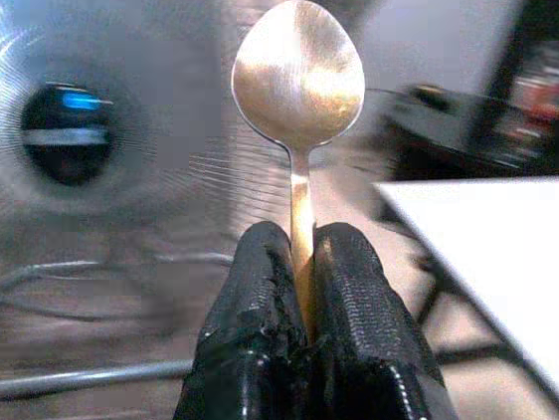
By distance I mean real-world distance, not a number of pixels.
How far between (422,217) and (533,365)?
163 millimetres

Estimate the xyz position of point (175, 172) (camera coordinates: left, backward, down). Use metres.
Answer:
(0.102, -0.392, -0.037)

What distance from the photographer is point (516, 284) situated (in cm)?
31.7

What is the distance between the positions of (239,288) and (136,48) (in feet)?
1.097

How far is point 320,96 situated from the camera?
0.121 m

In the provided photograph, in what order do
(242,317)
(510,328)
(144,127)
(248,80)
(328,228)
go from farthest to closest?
(144,127) > (510,328) > (248,80) > (328,228) > (242,317)

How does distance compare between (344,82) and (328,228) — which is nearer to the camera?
(328,228)

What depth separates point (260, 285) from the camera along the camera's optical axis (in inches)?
2.62

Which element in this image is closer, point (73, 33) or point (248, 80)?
point (248, 80)

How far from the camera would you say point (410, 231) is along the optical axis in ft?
1.214

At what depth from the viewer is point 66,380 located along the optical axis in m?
0.492

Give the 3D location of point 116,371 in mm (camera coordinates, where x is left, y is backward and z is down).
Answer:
(208, -505, 207)

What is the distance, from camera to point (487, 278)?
1.046ft

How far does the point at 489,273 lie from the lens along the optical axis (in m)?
0.326

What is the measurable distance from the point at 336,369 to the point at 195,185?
1.182ft

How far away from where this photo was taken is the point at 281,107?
119mm

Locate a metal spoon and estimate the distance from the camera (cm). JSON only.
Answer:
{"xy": [298, 63], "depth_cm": 12.1}

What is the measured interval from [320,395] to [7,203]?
1.354ft
